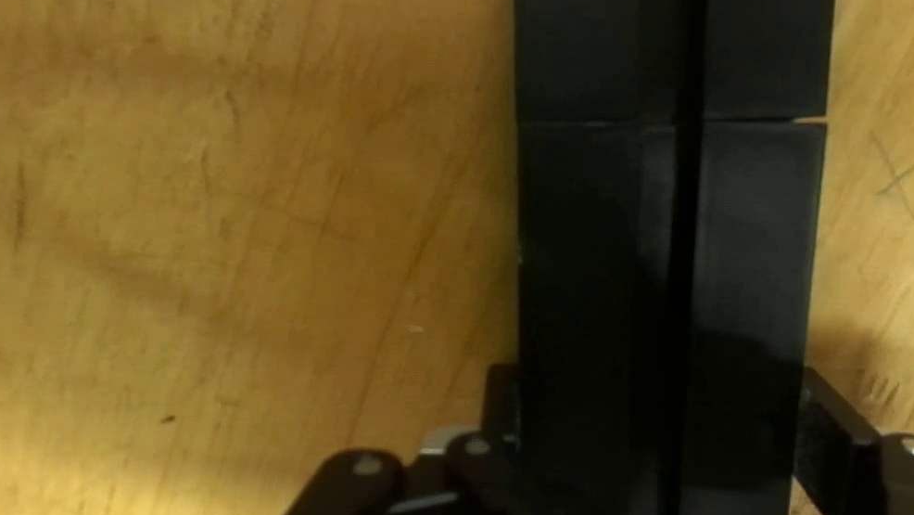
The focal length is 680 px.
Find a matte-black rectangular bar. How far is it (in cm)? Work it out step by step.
Pixel: (760, 157)
Edges: (691, 330), (804, 339)
Size in pixels = √((804 - 691)² + (339 - 330)²) = 113 px
Real size ≈ 2.5 cm
Distance = focal length · real size / size in pixels = 680 · 2.5 / 113 = 15.0 cm
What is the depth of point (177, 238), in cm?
15.8
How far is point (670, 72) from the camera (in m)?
0.143
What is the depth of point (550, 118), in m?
0.139
